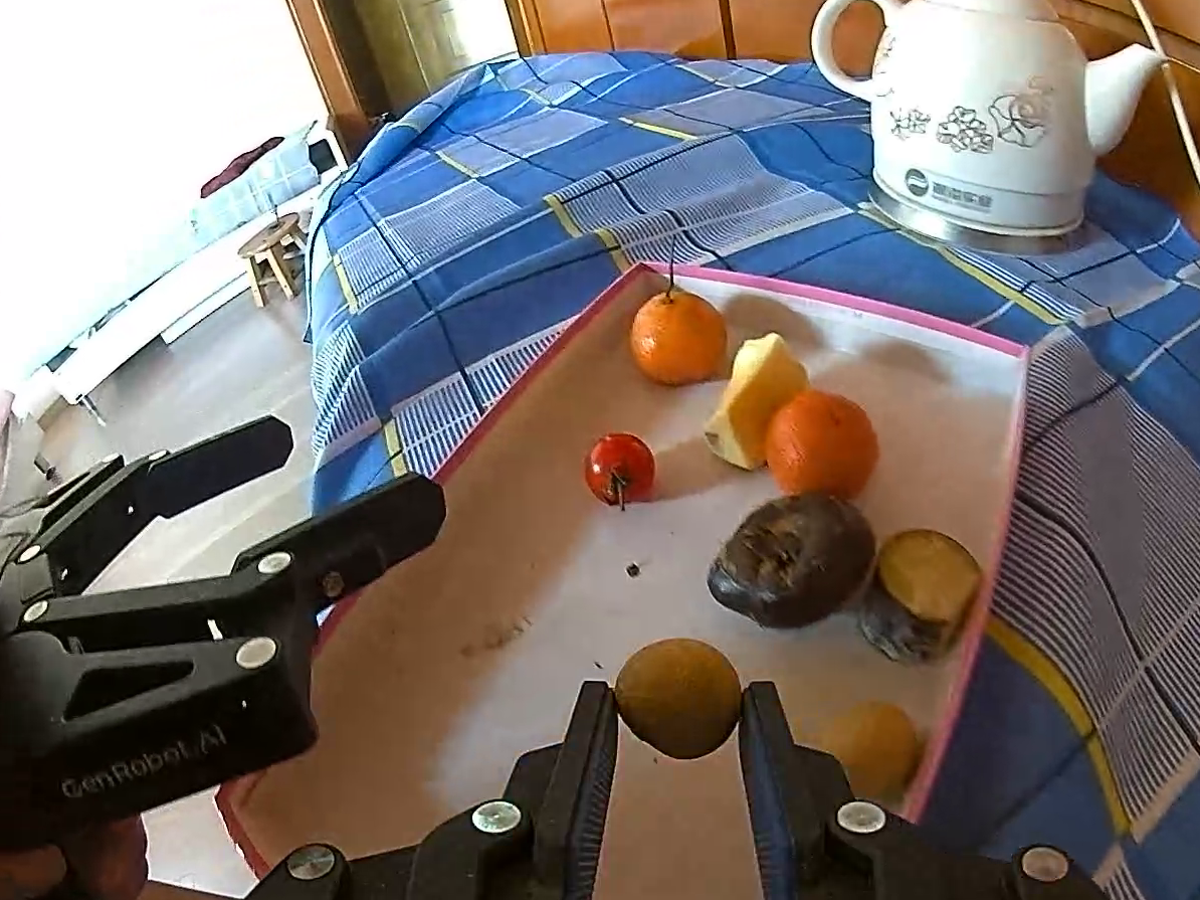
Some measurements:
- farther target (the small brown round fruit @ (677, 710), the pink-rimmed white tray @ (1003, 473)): The pink-rimmed white tray.
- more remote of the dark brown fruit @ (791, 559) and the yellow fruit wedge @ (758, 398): The yellow fruit wedge.
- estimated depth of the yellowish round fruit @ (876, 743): 148 millimeters.
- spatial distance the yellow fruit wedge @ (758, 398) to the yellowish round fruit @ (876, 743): 123 millimeters.
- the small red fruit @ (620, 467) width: 26 millimeters.
